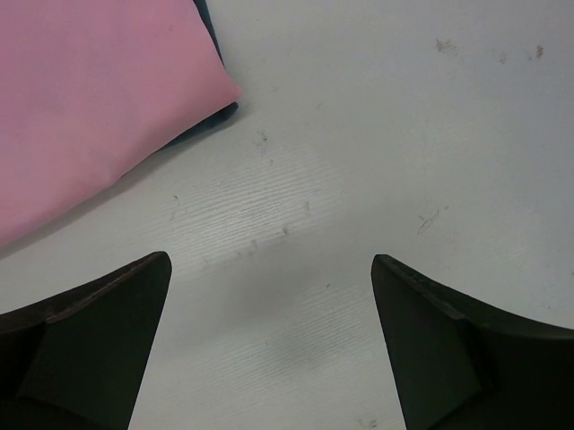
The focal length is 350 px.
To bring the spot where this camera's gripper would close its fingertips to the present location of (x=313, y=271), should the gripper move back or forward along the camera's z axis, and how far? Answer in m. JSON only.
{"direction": "forward", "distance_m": 0.166}

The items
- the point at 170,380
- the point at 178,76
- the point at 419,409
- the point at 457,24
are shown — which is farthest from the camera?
the point at 457,24

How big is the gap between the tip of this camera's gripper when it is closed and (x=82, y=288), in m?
0.072

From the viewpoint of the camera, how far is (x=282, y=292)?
314mm

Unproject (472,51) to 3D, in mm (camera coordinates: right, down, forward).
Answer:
(180, -161, 330)

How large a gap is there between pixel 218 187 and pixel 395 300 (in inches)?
8.84

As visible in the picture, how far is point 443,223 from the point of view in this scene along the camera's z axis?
0.322 meters

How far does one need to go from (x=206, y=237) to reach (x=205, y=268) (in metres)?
0.027

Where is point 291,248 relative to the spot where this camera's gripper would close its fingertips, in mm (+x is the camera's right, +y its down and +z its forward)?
(13, 8, 167)

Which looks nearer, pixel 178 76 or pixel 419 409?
pixel 419 409

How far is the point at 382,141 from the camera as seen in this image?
32.3 centimetres

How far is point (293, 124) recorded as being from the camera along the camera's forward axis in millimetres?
321

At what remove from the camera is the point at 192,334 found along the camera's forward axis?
1.017 ft

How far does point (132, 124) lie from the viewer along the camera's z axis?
265mm

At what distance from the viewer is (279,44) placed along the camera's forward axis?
323 mm

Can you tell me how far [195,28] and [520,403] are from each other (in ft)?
0.900

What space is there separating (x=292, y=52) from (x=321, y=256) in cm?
19.0

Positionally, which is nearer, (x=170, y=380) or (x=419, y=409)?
(x=419, y=409)

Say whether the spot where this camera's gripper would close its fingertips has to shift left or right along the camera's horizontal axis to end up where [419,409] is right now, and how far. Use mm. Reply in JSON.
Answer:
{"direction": "right", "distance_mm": 45}

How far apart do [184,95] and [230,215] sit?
108 millimetres

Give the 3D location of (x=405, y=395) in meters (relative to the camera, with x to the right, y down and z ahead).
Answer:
(0.040, 0.057, 0.113)

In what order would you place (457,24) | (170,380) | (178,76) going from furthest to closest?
(457,24) > (170,380) > (178,76)

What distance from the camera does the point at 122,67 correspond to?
0.852 ft

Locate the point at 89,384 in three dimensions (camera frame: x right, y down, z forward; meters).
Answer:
(-0.050, 0.042, 0.089)

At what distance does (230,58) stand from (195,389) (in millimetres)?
300

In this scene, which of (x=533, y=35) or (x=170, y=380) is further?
(x=533, y=35)

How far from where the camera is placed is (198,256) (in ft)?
1.027
